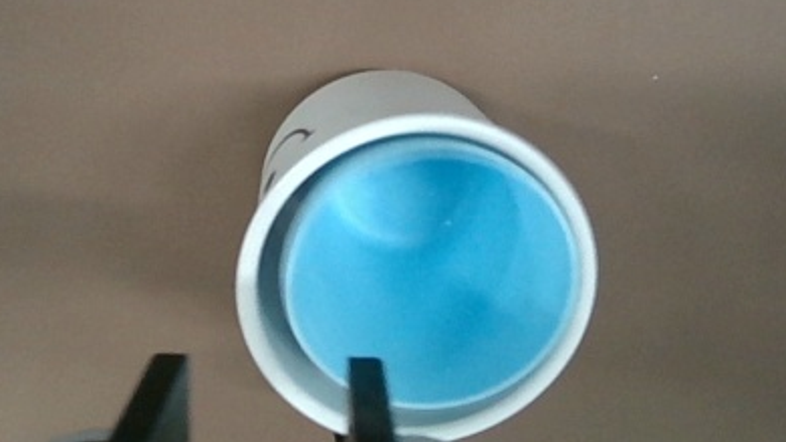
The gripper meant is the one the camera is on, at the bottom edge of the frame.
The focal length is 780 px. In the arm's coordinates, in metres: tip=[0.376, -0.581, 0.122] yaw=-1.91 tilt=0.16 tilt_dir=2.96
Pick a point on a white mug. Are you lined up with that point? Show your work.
White mug: at (291, 350)
Going straight down, the gripper lands at: (269, 345)
Gap right in the image ≈ 0.005 m
Gap up in the image ≈ -0.006 m
Image right, in the arm's axes = (cos(yaw), sin(yaw)) = (cos(-1.91), sin(-1.91)) = (-0.333, -0.943)
Image up, in the arm's axes = (-sin(yaw), cos(yaw)) = (0.943, -0.333)
Move = gap right · image right + gap up · image up = 0.005 · (-0.333, -0.943) + (-0.006) · (0.943, -0.333) = (-0.007, -0.003) m
Goal = tip + move = (0.376, -0.581) + (-0.007, -0.003) = (0.369, -0.584) m
Distance to move = √((-0.007)² + (-0.003)²) = 0.008 m
Lined up (within 0.02 m)? 0.008 < 0.02, so yes
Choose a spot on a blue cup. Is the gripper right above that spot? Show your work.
Blue cup: at (430, 281)
Going straight down, the gripper lands at: (269, 345)
Gap right in the image ≈ 0.050 m
Gap up in the image ≈ -0.013 m (measured in the arm's xy plane; from this camera angle, the point appears above the landing spot)
Image right, in the arm's axes = (cos(yaw), sin(yaw)) = (cos(-1.91), sin(-1.91)) = (-0.333, -0.943)
Image up, in the arm's axes = (-sin(yaw), cos(yaw)) = (0.943, -0.333)
Move = gap right · image right + gap up · image up = 0.050 · (-0.333, -0.943) + (-0.013) · (0.943, -0.333) = (-0.029, -0.043) m
Goal = tip + move = (0.376, -0.581) + (-0.029, -0.043) = (0.347, -0.624) m
Distance to move = √((-0.029)² + (-0.043)²) = 0.052 m
Lined up (within 0.02 m)? 0.052 ≥ 0.02, so no
